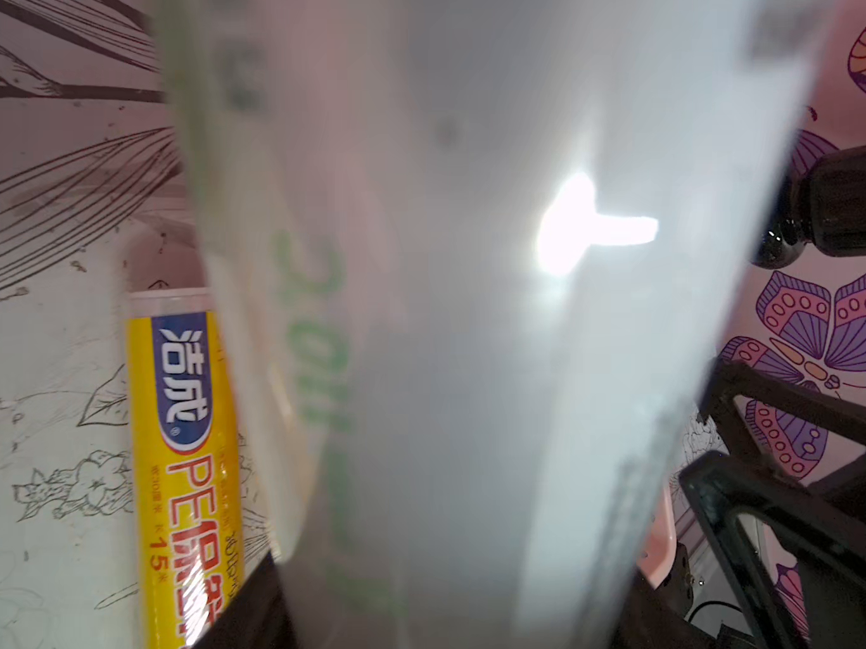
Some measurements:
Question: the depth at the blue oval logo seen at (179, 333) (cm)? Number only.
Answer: 16.9

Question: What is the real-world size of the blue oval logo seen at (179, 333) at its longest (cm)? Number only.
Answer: 5.2

